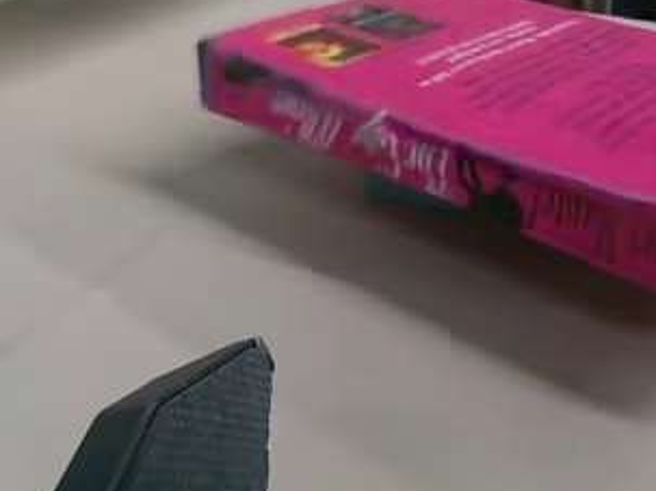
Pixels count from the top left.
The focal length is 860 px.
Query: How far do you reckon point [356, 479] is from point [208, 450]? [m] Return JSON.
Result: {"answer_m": 0.135}
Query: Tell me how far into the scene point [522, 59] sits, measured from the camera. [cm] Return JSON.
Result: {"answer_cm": 35.3}
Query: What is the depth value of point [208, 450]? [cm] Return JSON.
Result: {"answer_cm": 9.0}
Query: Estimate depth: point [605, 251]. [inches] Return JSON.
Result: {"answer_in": 10.0}
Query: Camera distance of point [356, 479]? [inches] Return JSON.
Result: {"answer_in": 8.6}
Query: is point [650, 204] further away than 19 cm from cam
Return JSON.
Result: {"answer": true}
